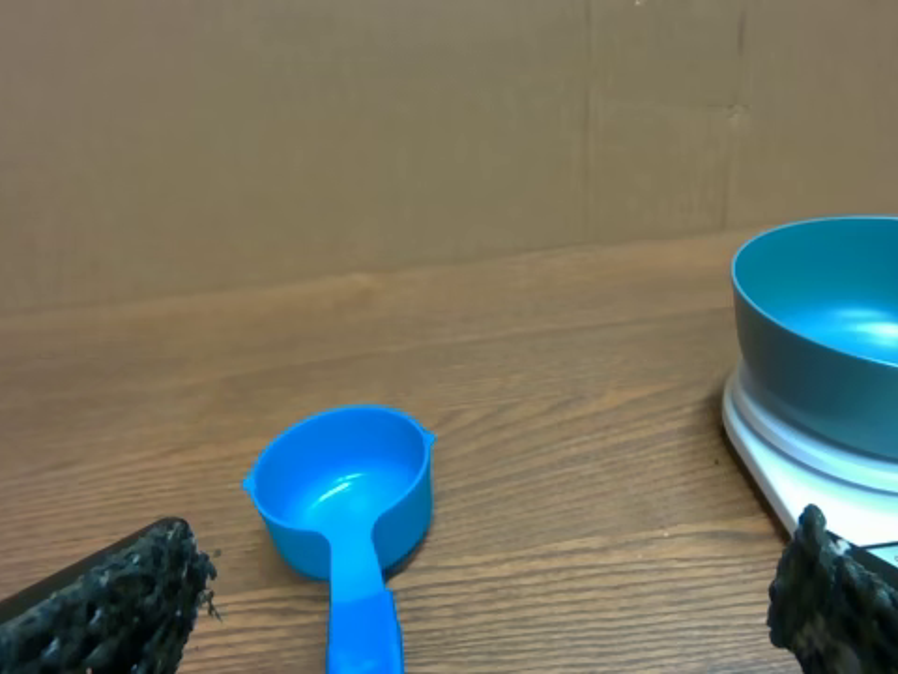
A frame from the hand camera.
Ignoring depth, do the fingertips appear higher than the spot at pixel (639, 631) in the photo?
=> yes
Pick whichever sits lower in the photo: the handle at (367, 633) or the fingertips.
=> the handle at (367, 633)
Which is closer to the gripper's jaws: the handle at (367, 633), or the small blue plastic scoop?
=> handle
